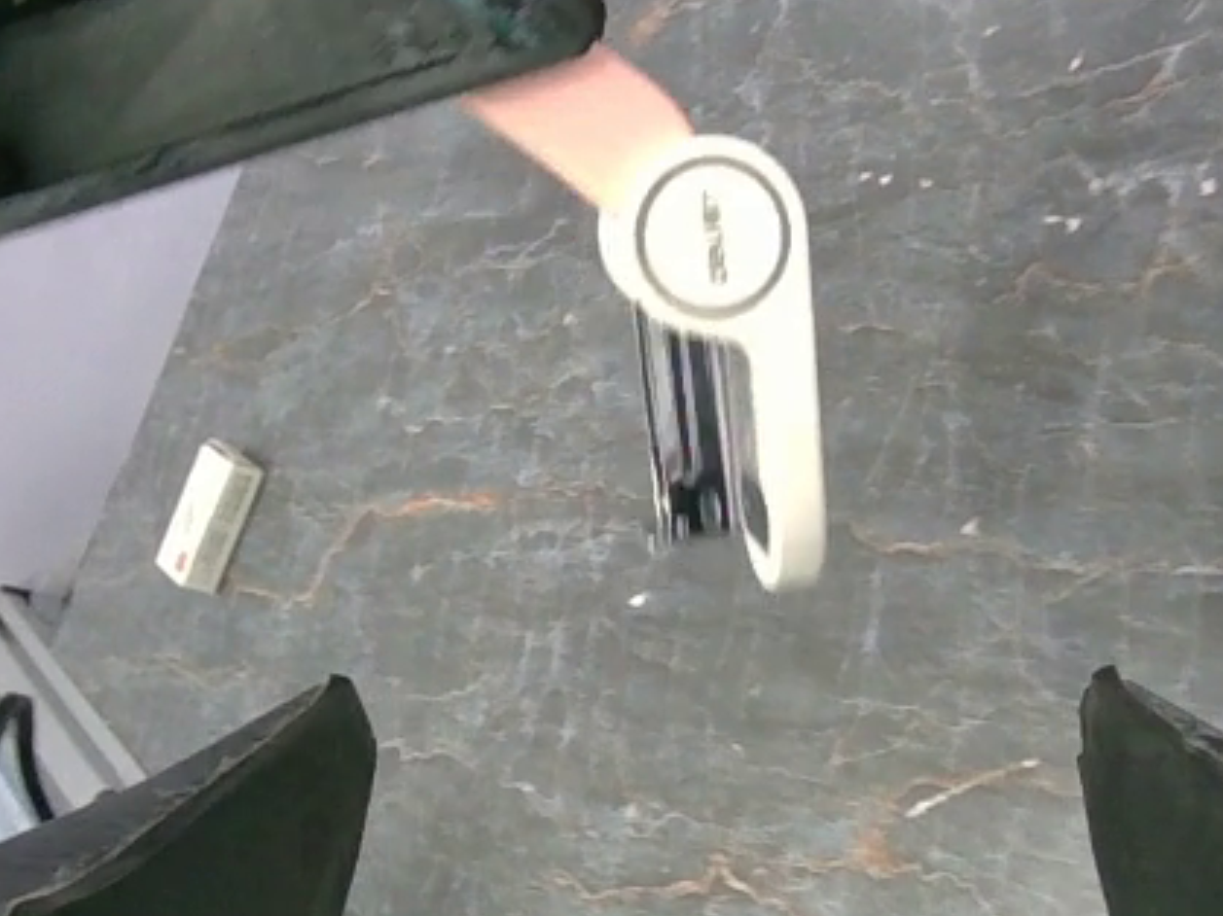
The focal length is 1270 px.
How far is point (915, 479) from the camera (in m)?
0.30
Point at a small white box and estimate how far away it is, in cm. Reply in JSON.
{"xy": [220, 488], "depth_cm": 50.8}
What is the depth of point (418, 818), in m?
0.40
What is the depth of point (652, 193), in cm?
16.3
